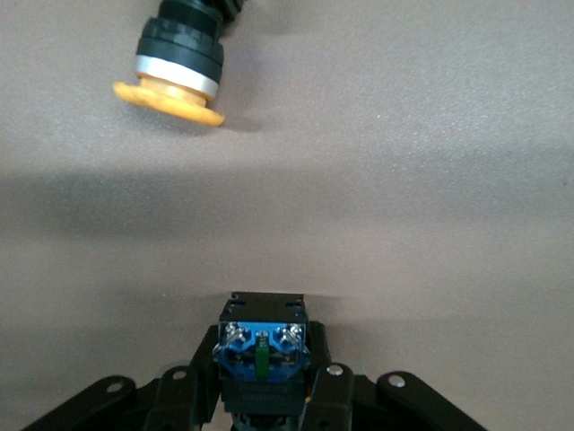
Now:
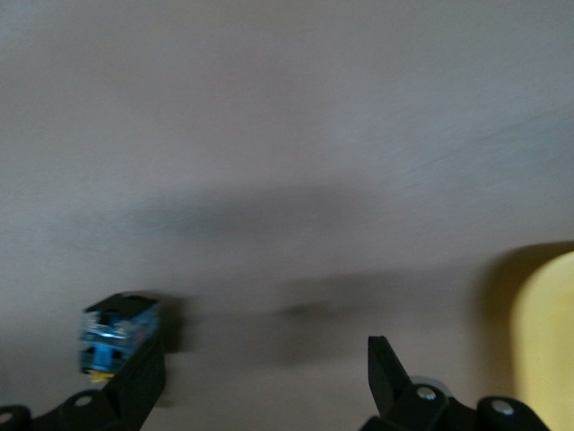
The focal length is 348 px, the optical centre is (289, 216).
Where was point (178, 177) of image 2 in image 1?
out of view
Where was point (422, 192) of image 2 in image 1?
out of view
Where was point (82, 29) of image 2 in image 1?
out of view
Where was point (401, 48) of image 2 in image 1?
out of view
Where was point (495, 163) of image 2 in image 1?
out of view
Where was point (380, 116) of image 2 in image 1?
out of view
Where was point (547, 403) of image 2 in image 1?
out of view
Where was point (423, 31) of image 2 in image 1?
out of view
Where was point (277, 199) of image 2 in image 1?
out of view
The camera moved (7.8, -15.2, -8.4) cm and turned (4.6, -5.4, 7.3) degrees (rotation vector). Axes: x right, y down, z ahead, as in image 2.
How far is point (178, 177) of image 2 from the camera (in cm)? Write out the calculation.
Same point in image 1: out of view, so can't triangulate
Depth by eye ≈ 21.5 cm
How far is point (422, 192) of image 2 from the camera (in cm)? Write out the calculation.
Same point in image 1: out of view, so can't triangulate
Depth by eye ≈ 19.7 cm
